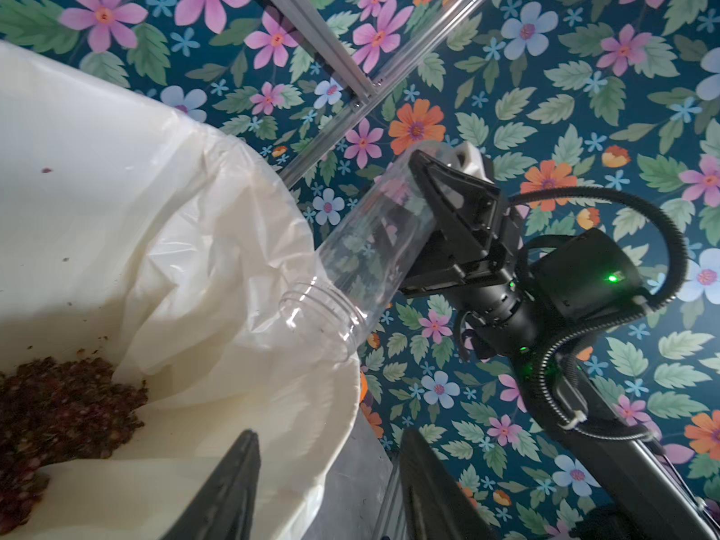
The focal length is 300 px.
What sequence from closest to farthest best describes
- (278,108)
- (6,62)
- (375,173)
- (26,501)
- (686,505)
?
(6,62) < (26,501) < (686,505) < (278,108) < (375,173)

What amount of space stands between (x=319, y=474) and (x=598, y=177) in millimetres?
667

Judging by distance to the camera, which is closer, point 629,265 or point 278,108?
point 629,265

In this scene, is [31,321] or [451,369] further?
[451,369]

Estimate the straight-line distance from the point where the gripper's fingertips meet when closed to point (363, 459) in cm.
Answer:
66.5

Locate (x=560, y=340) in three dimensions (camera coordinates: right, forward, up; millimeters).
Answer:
(156, 252, -53)

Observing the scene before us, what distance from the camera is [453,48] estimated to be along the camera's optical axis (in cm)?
61.6

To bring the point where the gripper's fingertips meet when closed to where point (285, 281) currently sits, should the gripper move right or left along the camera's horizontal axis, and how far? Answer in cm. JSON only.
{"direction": "left", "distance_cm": 6.1}

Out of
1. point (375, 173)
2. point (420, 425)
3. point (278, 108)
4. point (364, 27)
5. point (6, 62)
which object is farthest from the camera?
point (420, 425)

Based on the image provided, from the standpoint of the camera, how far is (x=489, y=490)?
73.6cm

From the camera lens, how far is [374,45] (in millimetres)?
545

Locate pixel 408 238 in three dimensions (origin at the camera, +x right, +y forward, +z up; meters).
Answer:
(0.033, 0.216, 0.020)

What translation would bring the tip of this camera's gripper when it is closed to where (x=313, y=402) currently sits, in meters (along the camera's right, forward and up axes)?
(-0.030, 0.142, -0.048)

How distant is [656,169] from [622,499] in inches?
20.43

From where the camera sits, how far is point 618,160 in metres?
0.570

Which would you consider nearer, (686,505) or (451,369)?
(686,505)

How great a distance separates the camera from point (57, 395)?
0.268 m

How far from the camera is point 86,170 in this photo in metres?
0.188

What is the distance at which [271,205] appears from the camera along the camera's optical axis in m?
0.275

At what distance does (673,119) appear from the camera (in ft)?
1.777

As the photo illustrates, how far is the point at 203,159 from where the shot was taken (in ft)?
0.778

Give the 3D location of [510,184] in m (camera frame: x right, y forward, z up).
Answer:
(0.295, 0.626, 0.158)

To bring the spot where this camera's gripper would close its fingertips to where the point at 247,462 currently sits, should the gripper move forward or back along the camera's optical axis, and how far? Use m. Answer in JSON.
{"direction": "back", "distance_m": 0.017}

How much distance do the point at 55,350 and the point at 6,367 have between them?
34 mm

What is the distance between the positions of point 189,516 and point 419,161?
0.201 m

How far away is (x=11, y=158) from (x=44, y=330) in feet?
0.547

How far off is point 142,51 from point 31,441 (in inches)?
15.38
